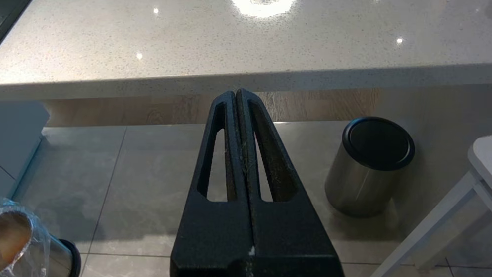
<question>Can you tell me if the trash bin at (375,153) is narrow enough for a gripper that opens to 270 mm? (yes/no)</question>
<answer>yes</answer>
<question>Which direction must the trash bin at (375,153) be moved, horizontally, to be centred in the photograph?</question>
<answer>left</answer>
